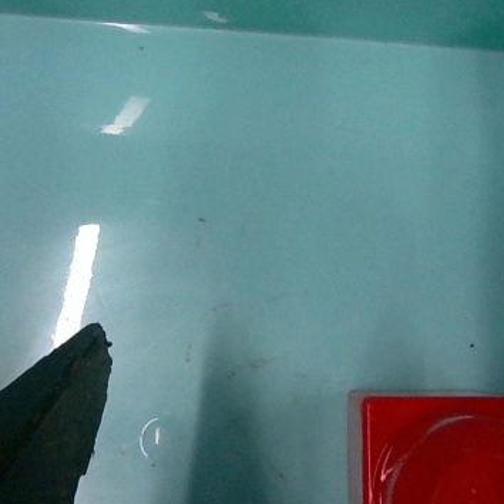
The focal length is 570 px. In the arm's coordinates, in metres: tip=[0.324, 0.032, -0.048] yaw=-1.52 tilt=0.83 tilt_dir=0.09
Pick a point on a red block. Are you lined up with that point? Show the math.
Red block: pixel (463, 471)
Where the gripper would land, going straight down: (339, 358)
Offset right in the image ≈ 0.016 m
Offset up in the image ≈ -0.018 m
Image right, in the arm's axes = (cos(yaw), sin(yaw)) = (cos(-1.52), sin(-1.52)) = (0.051, -0.999)
Image up, in the arm's axes = (-sin(yaw), cos(yaw)) = (0.999, 0.051)
Move = offset right × image right + offset up × image up = 0.016 × (0.051, -0.999) + (-0.018) × (0.999, 0.051) = (-0.017, -0.017) m
New position = tip + move = (0.324, 0.032) + (-0.017, -0.017) = (0.307, 0.015) m
Length of the move = √((-0.017)² + (-0.017)²) = 0.024 m
Lined up (within 0.02 m)? 0.024 ≥ 0.02, so no
